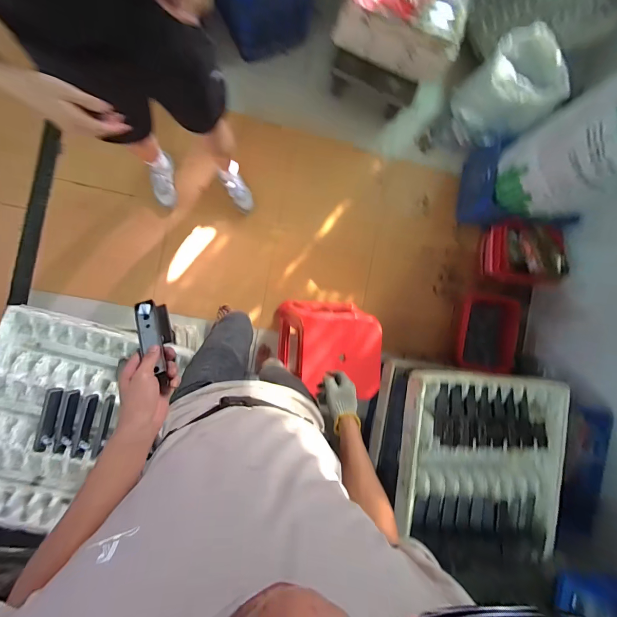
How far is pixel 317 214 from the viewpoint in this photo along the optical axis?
1.546 metres

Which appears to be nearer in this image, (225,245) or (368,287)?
(225,245)

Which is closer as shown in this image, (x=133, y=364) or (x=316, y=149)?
(x=133, y=364)

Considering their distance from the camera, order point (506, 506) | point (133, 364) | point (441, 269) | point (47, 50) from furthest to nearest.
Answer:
point (441, 269)
point (506, 506)
point (47, 50)
point (133, 364)

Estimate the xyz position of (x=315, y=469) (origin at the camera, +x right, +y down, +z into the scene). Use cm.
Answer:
(0.9, 20.7, 40.7)

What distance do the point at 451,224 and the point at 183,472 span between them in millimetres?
1666

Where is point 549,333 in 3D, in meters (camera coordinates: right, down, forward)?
(1.206, 0.127, 1.584)

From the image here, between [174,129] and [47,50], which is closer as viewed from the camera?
[47,50]

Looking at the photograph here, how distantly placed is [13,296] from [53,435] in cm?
90.4

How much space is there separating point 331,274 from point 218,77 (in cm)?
95.1

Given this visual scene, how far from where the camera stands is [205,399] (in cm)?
63.1

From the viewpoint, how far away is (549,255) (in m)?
1.547

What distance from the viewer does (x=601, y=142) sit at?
1000 millimetres

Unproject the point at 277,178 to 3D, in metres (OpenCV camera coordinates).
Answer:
(-0.143, -0.609, 1.478)

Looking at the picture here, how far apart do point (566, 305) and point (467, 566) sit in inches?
47.87

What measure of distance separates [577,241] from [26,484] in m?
2.185

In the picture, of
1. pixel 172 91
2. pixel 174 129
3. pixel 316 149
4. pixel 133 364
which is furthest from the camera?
pixel 316 149

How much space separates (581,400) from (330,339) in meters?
1.159

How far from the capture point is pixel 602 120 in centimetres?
99.4

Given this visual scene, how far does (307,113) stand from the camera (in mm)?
1616

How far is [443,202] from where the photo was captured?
1603 millimetres

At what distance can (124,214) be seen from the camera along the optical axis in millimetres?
1378

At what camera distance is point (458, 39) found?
121.6cm
